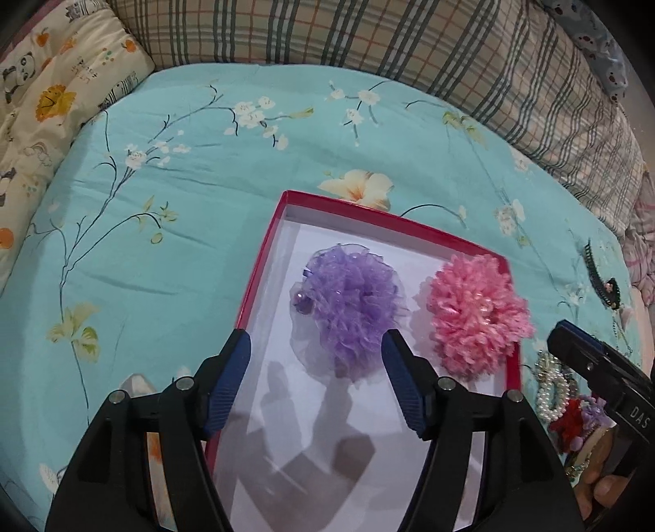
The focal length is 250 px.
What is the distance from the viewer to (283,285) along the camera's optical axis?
17.1cm

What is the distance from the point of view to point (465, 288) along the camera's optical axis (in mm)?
147

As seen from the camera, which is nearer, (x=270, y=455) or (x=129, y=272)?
(x=270, y=455)

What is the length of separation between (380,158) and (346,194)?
0.194 ft

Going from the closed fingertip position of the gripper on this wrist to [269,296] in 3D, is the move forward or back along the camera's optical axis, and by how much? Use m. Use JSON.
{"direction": "forward", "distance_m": 0.035}

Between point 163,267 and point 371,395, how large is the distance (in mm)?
170

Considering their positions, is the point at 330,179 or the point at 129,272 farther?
the point at 330,179

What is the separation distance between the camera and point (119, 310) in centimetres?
14.0

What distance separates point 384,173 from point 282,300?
15.5cm

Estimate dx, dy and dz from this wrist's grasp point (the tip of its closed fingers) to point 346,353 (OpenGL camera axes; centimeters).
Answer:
(1.8, -1.2, -0.3)

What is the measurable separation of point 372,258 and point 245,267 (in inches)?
3.43

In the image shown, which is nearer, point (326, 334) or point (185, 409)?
point (185, 409)

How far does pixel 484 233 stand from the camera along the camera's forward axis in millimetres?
229

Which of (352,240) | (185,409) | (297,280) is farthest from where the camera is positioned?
(352,240)

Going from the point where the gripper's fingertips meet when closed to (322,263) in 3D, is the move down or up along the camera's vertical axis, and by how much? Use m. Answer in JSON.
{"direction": "up", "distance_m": 0.037}

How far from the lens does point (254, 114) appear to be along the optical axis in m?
0.220

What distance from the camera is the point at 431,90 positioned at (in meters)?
0.263

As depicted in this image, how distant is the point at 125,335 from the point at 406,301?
0.675 ft

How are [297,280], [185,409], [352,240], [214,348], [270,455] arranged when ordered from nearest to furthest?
[185,409]
[270,455]
[214,348]
[297,280]
[352,240]

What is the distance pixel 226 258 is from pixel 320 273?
2.88 inches

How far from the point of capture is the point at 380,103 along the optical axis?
242 mm

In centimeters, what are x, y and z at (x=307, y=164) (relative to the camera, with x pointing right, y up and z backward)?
(-0.7, 9.3, -21.4)

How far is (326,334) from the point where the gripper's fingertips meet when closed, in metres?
0.007

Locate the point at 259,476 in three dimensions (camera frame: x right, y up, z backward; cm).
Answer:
(-3.3, -12.5, -11.0)

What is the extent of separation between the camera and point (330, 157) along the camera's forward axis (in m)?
0.219

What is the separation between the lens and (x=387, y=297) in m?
0.150

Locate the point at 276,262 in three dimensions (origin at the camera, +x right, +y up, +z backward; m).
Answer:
(-0.027, 0.004, -0.177)
